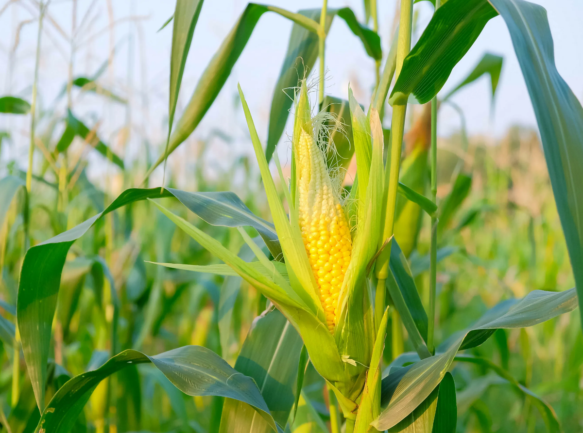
1. How far from the camera would you say the broad green leaf near (53,264) is? Report lengths in cm.
48.7
2. What's the depth of the corn cob near (323,225) in this frame? Report lengths in cm.
39.0
